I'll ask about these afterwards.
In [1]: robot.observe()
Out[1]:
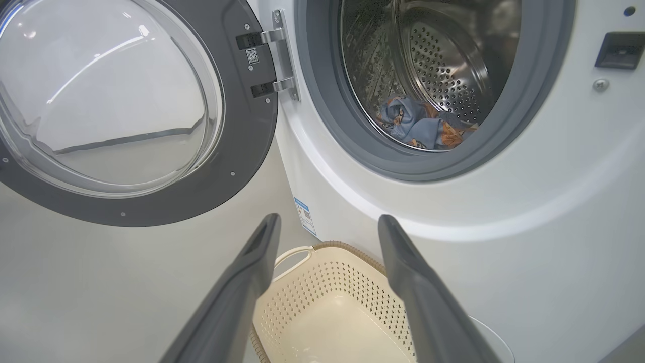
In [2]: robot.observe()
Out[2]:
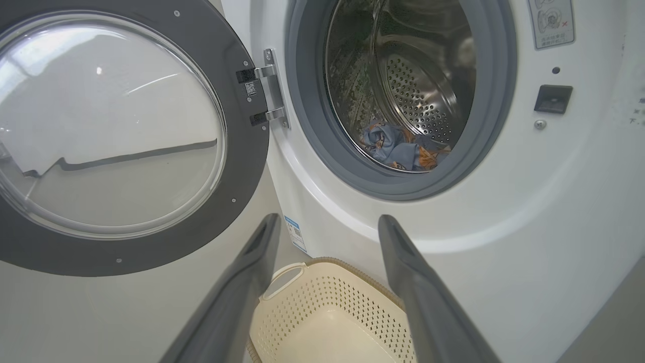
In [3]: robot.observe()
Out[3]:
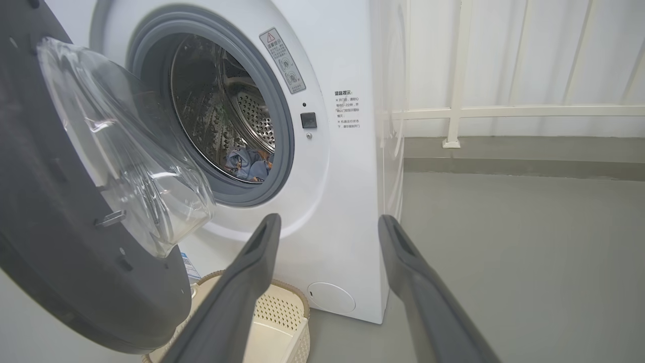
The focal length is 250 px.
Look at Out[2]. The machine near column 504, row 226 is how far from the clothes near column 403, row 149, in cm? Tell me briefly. Close to 24 centimeters.
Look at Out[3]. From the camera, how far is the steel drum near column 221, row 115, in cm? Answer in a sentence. It's 80 centimeters away.
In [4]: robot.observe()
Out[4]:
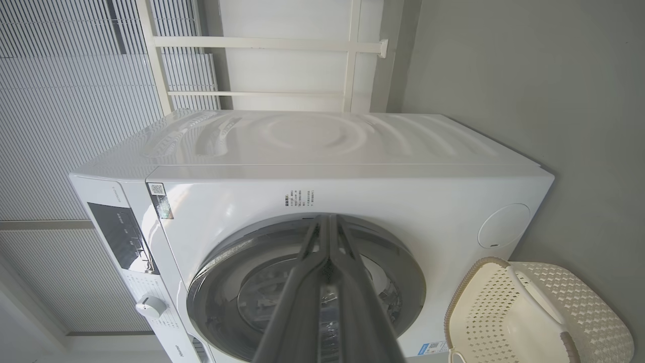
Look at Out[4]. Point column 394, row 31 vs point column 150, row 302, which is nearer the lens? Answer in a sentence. Point column 150, row 302 is nearer.
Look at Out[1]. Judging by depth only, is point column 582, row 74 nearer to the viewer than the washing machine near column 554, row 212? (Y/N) Y.
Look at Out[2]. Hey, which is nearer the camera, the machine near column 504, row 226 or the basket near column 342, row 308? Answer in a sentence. The machine is nearer.
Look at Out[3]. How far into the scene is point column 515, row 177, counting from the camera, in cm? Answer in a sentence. I'd say 103 centimeters.
